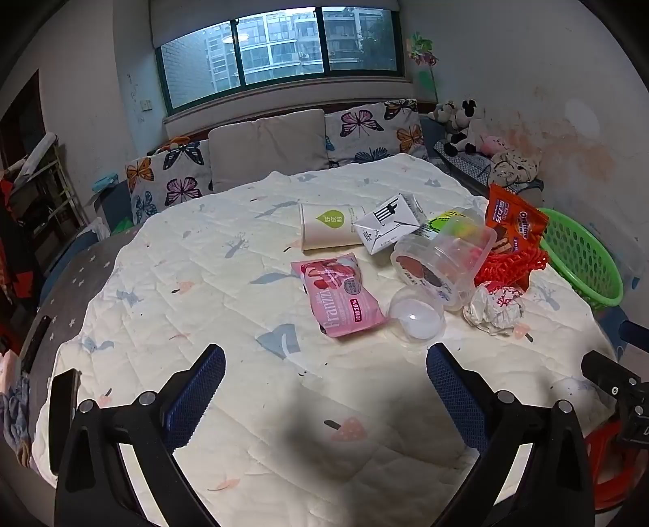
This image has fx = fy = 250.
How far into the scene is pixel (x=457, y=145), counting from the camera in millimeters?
1101mm

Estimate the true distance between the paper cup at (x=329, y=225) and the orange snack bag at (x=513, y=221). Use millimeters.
226mm

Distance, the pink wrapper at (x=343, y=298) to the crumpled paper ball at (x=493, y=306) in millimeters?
141mm

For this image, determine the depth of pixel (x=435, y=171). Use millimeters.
537mm

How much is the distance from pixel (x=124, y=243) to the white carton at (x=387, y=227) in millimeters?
626mm

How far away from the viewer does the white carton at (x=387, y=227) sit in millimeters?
249mm

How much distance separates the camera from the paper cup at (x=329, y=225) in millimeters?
297mm

